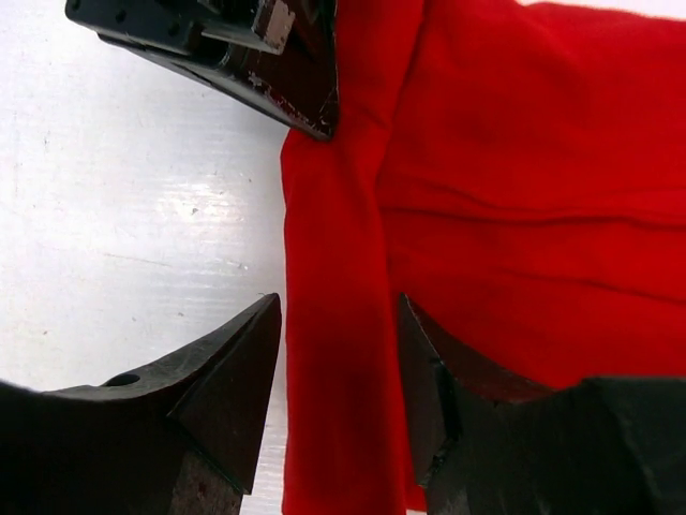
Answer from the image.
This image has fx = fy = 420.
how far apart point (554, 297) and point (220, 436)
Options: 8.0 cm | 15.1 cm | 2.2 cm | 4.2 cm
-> 15.1 cm
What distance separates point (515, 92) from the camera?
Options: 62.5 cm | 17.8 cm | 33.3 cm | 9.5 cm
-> 17.8 cm
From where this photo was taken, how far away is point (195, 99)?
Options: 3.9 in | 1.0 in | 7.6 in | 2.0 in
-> 7.6 in
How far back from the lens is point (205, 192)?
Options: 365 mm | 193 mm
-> 193 mm
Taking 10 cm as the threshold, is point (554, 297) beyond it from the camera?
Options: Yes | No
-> Yes
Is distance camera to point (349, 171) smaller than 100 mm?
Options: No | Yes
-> No
